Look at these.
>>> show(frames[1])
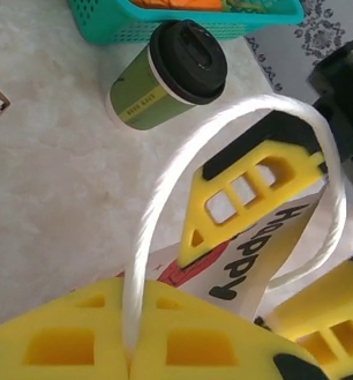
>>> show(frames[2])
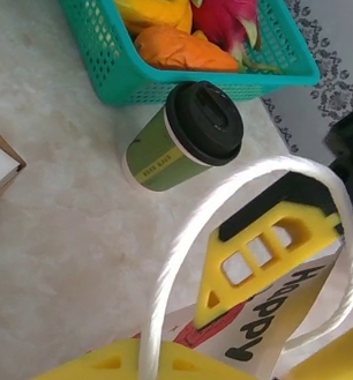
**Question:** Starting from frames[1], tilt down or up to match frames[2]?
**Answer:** Up.

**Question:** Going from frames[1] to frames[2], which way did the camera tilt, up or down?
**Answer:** Up.

